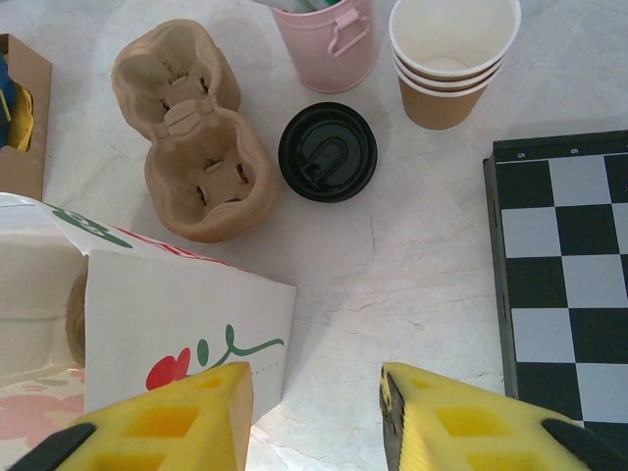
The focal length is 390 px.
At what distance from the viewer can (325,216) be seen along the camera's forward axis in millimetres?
386

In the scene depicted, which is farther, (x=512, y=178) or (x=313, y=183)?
(x=313, y=183)

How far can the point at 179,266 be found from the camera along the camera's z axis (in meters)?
0.174

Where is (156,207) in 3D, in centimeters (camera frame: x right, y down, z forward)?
(-13.3, -2.5, 33.5)

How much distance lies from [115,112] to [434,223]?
0.396 m

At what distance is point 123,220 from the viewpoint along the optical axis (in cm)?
43.6

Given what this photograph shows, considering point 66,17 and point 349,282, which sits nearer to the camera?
point 349,282

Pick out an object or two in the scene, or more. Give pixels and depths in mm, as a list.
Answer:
- white flowered bag [186,329]: 182 mm
- pink bucket [329,39]: 329 mm
- chessboard [564,275]: 293 mm
- brown moulded cup tray [191,147]: 353 mm

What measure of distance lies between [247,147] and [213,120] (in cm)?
4.9

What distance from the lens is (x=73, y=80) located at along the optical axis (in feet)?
1.617

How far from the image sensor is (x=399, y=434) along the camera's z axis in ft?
0.242

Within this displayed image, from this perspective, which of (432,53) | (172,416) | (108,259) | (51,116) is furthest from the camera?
(51,116)

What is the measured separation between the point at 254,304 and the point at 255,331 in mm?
19

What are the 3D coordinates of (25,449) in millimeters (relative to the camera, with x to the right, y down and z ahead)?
(-159, 119, 214)

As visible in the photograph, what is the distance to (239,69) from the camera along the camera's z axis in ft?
1.447

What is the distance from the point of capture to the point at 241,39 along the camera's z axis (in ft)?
1.473

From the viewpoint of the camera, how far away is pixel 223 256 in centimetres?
40.1

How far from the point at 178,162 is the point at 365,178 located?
6.89 inches
